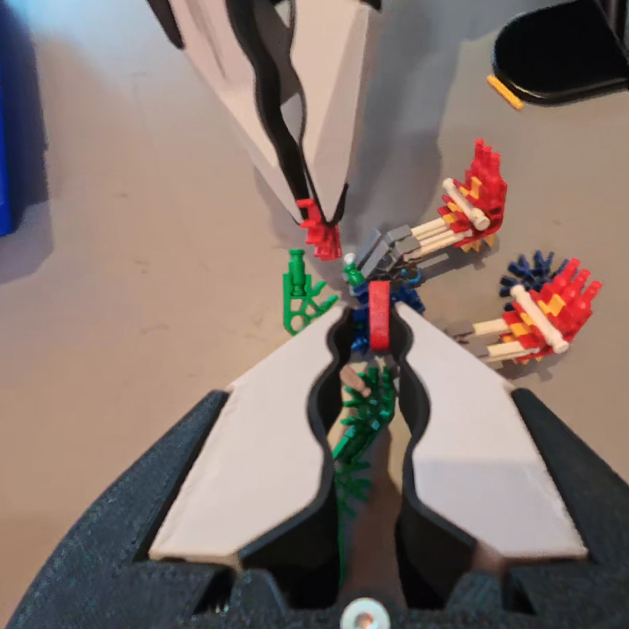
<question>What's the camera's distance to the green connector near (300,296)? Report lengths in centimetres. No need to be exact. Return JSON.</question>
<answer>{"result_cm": 17}</answer>
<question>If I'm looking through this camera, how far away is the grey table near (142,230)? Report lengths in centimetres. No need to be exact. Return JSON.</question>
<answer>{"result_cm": 24}</answer>
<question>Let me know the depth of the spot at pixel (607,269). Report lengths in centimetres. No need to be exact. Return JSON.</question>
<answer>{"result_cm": 19}</answer>
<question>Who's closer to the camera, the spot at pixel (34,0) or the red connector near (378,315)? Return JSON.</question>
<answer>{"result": "red connector near (378,315)"}</answer>
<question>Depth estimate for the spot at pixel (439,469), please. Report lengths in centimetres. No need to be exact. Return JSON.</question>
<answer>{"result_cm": 7}</answer>
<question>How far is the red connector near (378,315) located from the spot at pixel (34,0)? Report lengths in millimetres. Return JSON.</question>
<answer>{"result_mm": 325}</answer>
